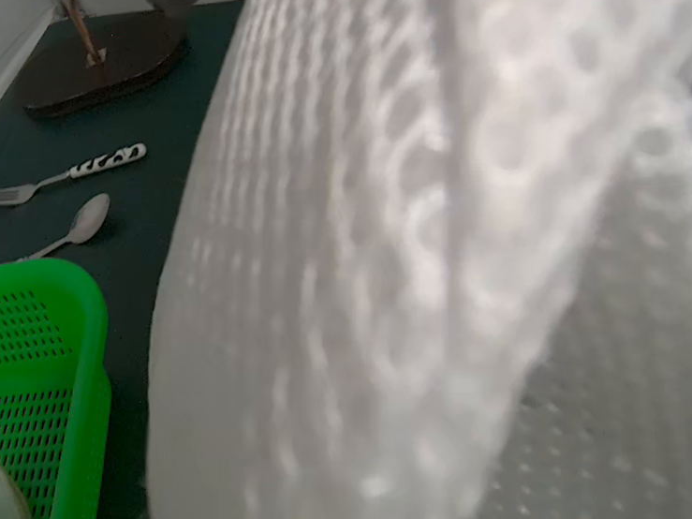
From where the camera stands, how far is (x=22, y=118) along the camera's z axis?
26.36 inches

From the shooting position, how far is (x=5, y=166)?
63.0cm

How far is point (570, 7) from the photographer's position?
0.167ft

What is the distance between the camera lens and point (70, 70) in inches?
26.70

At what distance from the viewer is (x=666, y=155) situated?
56 mm

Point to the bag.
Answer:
(518, 233)

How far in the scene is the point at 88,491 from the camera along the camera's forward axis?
1.172ft
